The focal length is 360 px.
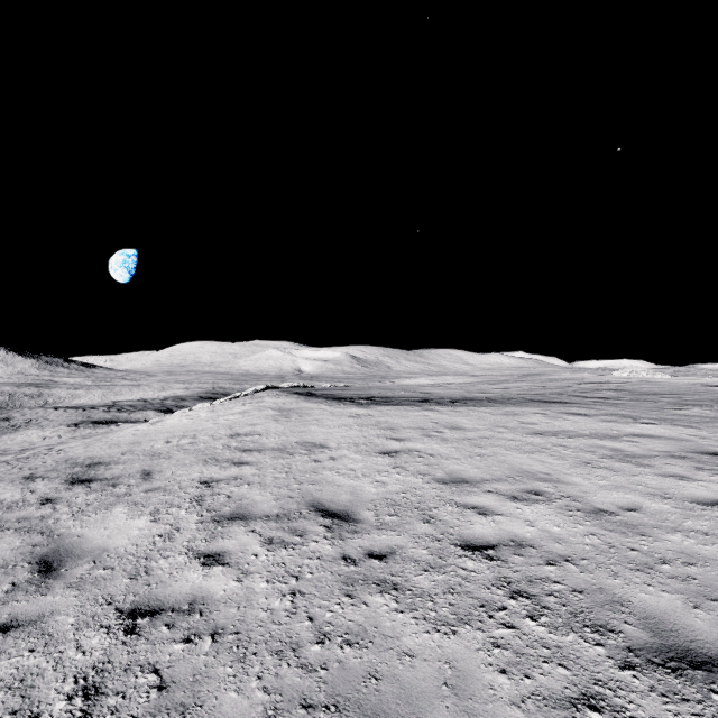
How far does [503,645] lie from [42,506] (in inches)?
369

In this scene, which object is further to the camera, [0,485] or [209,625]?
[0,485]

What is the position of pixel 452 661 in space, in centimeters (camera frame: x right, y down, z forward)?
(81, 262, 312)

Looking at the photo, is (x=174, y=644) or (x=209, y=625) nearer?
(x=174, y=644)

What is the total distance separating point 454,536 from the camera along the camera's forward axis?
5.15 m

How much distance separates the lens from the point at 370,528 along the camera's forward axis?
5488 mm

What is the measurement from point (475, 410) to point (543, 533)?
789cm

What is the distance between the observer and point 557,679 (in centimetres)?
289

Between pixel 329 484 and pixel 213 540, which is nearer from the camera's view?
pixel 213 540

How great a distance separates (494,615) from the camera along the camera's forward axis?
3.62 metres

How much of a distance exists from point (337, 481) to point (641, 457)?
21.8 ft

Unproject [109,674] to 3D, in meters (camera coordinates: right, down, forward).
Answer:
(-2.20, 2.78, 3.16)

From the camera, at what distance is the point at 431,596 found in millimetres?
3953

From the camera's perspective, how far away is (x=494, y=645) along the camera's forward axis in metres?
3.25

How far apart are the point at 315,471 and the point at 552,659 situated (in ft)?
18.6

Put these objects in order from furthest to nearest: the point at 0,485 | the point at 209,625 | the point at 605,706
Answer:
1. the point at 0,485
2. the point at 209,625
3. the point at 605,706

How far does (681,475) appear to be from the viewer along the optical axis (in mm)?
6855

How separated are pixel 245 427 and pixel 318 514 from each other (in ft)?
24.5

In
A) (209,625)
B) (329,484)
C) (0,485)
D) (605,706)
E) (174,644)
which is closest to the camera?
(605,706)

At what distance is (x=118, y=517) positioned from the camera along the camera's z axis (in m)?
6.70

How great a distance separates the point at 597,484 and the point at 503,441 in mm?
2789

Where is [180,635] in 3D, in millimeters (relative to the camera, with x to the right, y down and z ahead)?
(-1784, 2758, 3580)

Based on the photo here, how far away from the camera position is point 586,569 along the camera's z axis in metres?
4.27
